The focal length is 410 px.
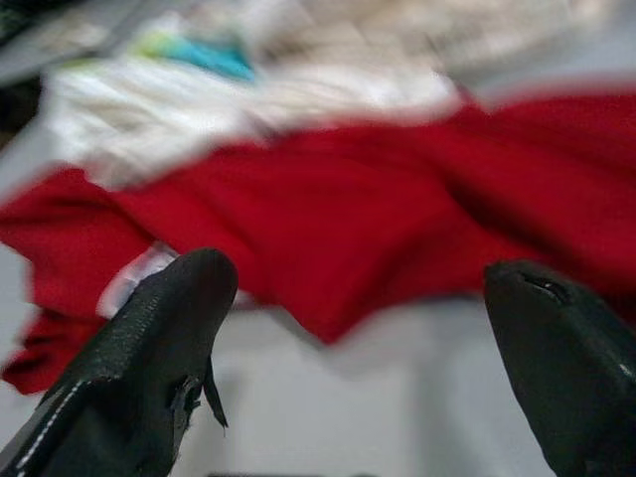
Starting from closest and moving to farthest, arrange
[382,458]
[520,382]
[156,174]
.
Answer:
[520,382]
[382,458]
[156,174]

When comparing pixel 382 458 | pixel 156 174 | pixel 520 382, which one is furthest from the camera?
pixel 156 174

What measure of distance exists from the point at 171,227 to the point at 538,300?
18.3cm

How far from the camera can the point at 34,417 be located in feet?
0.175

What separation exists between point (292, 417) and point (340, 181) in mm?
106

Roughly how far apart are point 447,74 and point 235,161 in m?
0.141

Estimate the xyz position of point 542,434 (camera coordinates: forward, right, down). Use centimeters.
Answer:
(7.6, 4.1, 3.7)

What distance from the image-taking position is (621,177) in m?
0.152

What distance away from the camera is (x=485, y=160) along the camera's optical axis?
167 mm

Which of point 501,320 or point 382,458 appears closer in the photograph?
point 501,320

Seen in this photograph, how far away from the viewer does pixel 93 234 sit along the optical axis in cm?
24.0

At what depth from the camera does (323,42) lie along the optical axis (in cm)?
27.1

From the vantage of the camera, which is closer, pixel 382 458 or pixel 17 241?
pixel 382 458

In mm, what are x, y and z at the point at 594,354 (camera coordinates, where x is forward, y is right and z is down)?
(60, 40, 17)

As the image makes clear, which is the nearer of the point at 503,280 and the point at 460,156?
the point at 503,280

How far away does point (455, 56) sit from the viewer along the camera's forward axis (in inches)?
9.86

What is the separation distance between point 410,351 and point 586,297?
0.352ft

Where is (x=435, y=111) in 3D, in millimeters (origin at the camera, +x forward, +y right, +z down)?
(228, 63, -71)

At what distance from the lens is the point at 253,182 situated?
210 mm

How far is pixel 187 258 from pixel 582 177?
148 mm

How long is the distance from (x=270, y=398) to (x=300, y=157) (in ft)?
0.387

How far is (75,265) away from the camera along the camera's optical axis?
23.5cm

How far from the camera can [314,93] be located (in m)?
0.257
